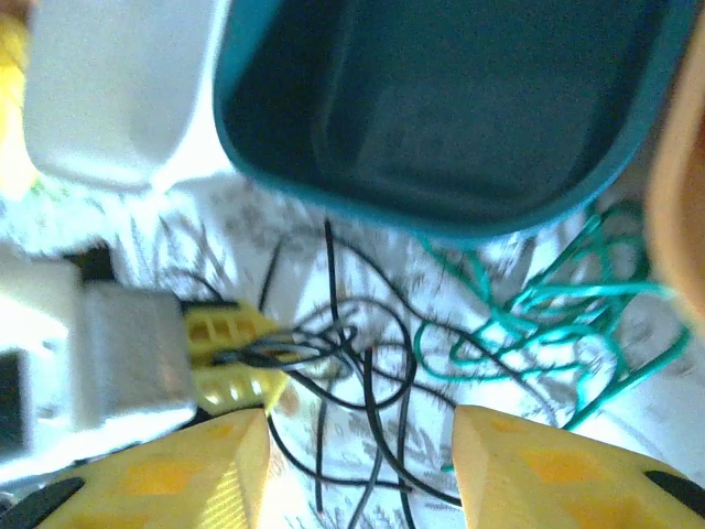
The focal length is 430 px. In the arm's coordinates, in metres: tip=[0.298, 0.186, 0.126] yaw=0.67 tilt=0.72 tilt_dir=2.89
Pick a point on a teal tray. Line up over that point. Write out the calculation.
Teal tray: pixel (461, 121)
Going straight down, the gripper lands at: (475, 367)
Offset right in the image ≈ 0.001 m
Offset up in the image ≈ 0.112 m
Image right, in the arm's axes = (cos(yaw), sin(yaw)) = (cos(0.67), sin(0.67)) = (0.784, 0.621)
Image up, in the arm's axes = (-sin(yaw), cos(yaw)) = (-0.621, 0.784)
Move = offset right × image right + offset up × image up = 0.001 × (0.784, 0.621) + 0.112 × (-0.621, 0.784) = (-0.069, 0.088) m
Target = tip + move = (0.298, 0.186) + (-0.069, 0.088) = (0.229, 0.274) m
Length of the move = √((-0.069)² + 0.088²) = 0.112 m
Lined up to begin with (within 0.02 m)? 0.112 ≥ 0.02, so no
